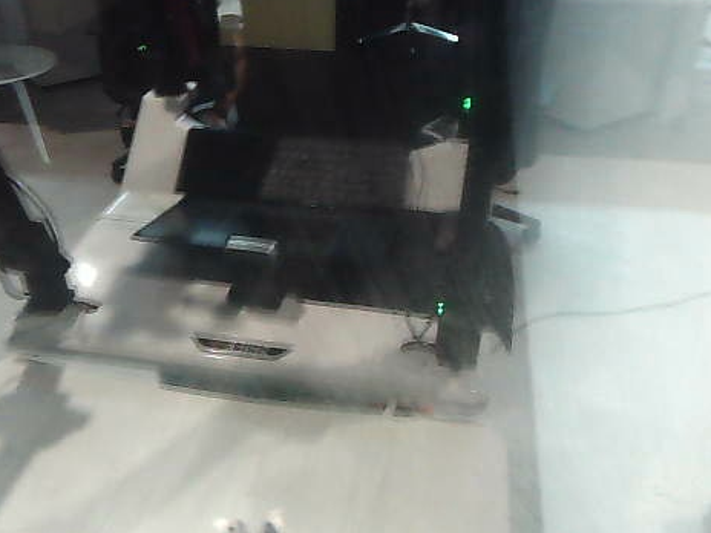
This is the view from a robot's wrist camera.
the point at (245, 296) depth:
107.6 cm
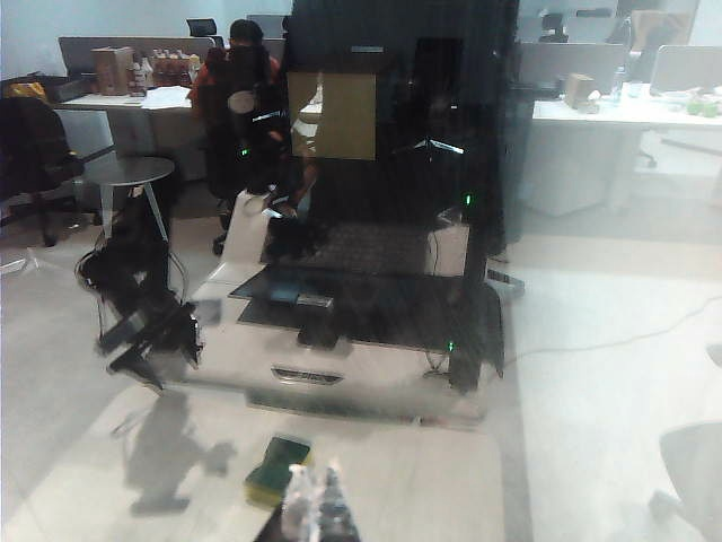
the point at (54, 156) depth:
311.9 cm
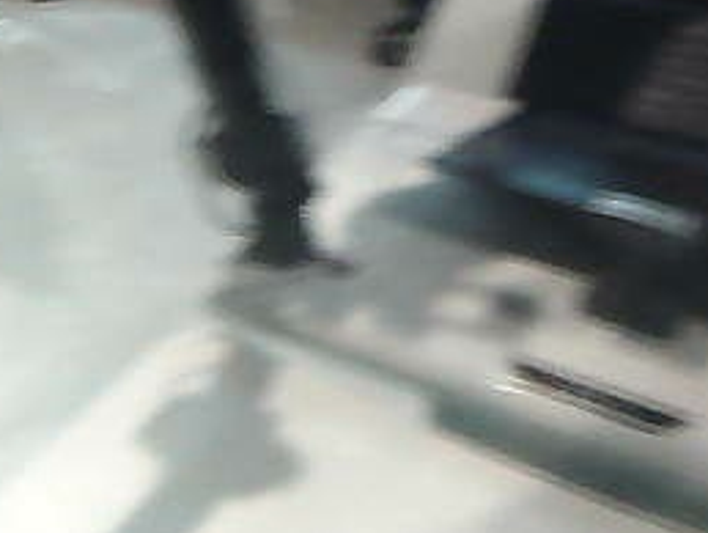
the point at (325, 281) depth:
112.2 cm
